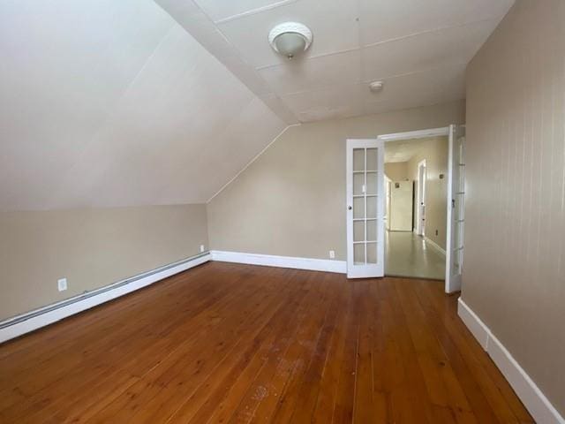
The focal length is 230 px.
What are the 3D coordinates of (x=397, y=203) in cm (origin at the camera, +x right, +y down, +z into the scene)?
(386, -28, 768)

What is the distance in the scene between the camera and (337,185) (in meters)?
3.64

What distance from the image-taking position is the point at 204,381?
5.23ft

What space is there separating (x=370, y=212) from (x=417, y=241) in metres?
3.18

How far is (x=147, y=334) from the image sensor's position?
7.12 ft

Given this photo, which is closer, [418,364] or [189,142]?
[418,364]

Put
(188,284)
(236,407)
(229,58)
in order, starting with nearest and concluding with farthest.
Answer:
(236,407)
(229,58)
(188,284)

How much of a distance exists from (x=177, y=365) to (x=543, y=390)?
229 centimetres

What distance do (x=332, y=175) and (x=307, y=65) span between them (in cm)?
180

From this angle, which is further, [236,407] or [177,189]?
[177,189]

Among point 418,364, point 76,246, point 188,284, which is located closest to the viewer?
point 418,364

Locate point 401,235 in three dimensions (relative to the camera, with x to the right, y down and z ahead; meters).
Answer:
(3.54, 0.70, 6.82)

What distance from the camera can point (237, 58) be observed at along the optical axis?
2041 mm

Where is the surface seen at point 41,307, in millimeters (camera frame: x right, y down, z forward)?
(-2424, 962, 2301)

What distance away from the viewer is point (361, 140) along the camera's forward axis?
132 inches

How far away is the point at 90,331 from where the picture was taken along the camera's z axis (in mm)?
2232

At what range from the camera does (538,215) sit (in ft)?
4.32

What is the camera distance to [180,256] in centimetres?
393

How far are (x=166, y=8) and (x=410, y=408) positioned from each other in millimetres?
2905

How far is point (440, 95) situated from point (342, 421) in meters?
3.47

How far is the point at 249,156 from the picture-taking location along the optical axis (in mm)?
3963

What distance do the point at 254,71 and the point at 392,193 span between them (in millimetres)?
6807

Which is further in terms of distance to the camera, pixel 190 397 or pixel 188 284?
pixel 188 284
